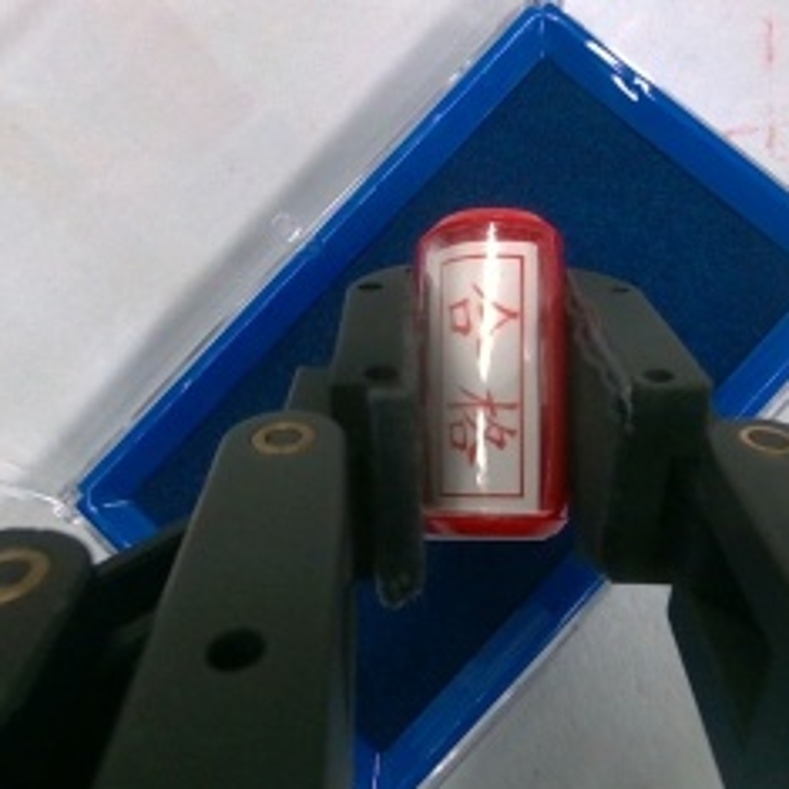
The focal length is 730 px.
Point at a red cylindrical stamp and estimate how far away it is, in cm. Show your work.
Pixel: (488, 253)
Edge pixels: (491, 209), (491, 535)
Span in pixels = 535 - 209 = 326 px
Real span ≈ 4.7 cm
Depth = focal length · real span / span in pixels = 730 · 4.7 / 326 = 10.5 cm
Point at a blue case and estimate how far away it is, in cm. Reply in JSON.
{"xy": [559, 139], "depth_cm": 13.9}
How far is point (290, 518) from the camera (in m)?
0.068
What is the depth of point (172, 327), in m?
0.156
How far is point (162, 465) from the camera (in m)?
0.138
